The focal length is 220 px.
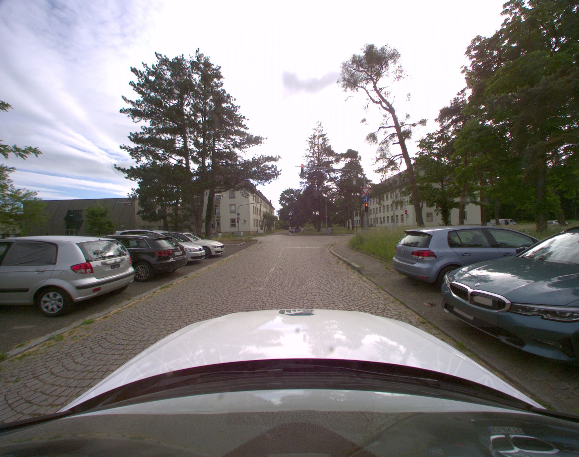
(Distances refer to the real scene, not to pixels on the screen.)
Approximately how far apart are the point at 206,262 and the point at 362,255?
25.0 feet

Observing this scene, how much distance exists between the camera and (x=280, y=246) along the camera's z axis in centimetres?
1848

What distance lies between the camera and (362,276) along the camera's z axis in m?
6.70

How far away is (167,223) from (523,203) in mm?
50549

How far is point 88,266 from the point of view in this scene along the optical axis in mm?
4383

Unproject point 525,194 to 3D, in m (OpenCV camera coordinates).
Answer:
(19.79, -2.75, 18.47)

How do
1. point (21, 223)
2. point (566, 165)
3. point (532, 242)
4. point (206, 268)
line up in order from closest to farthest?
1. point (532, 242)
2. point (206, 268)
3. point (566, 165)
4. point (21, 223)

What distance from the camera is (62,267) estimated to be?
4.17 metres

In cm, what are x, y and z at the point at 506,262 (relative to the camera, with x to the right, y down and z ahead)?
(318, 51, 323)

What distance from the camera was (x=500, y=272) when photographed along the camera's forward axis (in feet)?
9.80

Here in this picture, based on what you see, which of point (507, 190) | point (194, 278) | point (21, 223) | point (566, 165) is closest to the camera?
point (194, 278)

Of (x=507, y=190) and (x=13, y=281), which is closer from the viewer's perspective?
(x=13, y=281)

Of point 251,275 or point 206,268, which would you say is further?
point 206,268

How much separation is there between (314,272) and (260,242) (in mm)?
18382

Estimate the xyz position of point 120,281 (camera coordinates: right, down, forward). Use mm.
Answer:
(-3975, 1227, 4979)

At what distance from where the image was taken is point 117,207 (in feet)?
175

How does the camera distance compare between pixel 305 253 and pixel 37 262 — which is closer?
pixel 37 262

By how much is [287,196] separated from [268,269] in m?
56.9

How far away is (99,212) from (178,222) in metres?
13.7

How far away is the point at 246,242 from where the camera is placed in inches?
933

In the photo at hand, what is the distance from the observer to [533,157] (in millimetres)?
6668

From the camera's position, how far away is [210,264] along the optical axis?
32.6 feet

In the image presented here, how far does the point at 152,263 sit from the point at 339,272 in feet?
19.6
